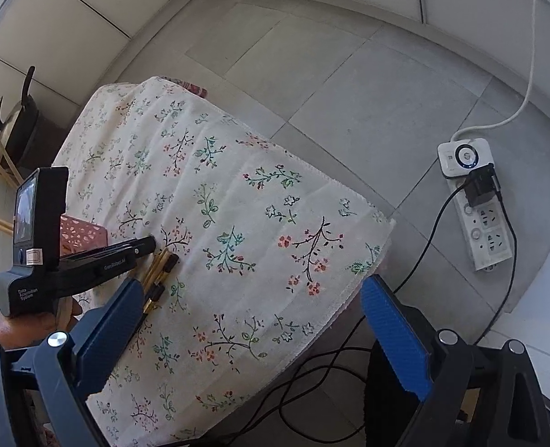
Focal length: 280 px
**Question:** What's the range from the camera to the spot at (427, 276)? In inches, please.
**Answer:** approximately 15.5 inches

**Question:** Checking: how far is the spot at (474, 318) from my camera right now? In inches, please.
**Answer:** approximately 13.5 inches

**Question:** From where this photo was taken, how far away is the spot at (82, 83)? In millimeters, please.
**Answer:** approximately 934 millimeters

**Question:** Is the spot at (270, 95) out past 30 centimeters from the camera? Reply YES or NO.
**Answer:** YES

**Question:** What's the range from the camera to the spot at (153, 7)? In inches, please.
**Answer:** approximately 35.3 inches

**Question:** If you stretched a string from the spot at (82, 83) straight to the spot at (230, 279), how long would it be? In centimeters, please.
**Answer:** approximately 128.8 centimeters

